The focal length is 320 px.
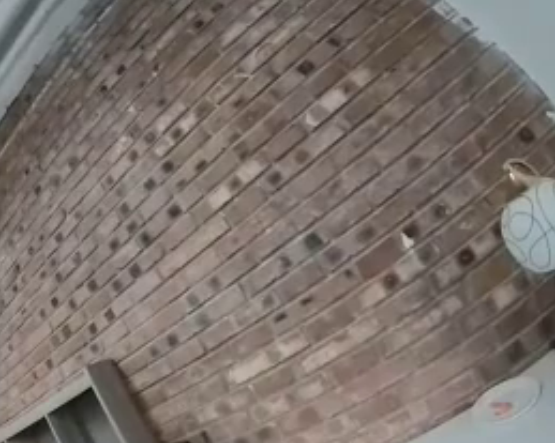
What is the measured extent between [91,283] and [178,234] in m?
0.355

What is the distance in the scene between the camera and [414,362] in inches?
29.34

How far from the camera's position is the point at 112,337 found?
0.865m

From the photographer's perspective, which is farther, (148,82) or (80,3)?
(80,3)

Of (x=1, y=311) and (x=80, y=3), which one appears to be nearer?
(x=1, y=311)

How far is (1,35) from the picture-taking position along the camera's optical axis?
89.3 cm

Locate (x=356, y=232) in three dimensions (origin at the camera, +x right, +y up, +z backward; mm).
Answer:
(183, -22, -814)

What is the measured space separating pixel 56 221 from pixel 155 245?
43.7 cm

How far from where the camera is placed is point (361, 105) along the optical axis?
2.828ft

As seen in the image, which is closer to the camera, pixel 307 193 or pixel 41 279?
pixel 307 193

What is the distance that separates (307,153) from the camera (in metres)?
0.863

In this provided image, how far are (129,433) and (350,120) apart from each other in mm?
996

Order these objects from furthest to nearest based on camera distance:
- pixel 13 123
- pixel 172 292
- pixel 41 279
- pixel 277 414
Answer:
1. pixel 13 123
2. pixel 41 279
3. pixel 172 292
4. pixel 277 414

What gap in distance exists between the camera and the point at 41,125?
106.9 centimetres

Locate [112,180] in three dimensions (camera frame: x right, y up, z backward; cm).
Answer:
(-50.2, 14.9, -95.3)

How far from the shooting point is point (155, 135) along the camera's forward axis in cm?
94.9

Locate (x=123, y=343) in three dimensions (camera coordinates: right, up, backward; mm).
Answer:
(-445, -366, -855)

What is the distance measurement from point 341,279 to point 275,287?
0.157 m

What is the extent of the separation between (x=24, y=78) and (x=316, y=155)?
1.290 metres

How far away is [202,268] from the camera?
0.857 meters

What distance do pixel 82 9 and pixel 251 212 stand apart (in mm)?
1145

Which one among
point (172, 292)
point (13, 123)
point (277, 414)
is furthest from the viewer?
point (13, 123)

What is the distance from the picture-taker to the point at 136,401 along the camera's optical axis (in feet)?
2.673
